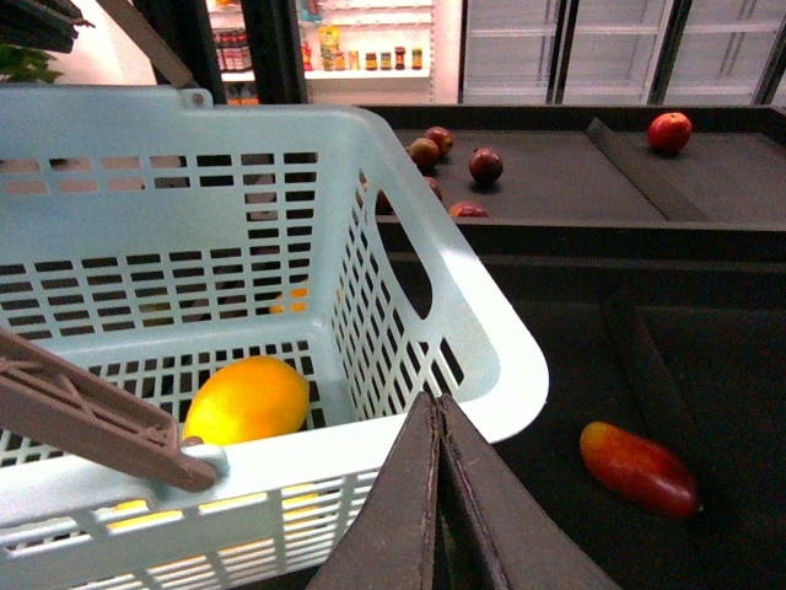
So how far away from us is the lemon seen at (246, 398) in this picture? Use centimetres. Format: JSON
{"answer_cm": 30.7}
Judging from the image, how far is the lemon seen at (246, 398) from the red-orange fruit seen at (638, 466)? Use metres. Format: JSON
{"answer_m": 0.398}
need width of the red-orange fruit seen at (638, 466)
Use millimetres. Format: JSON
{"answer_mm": 65}
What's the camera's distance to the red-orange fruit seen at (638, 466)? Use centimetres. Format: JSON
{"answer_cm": 48.9}
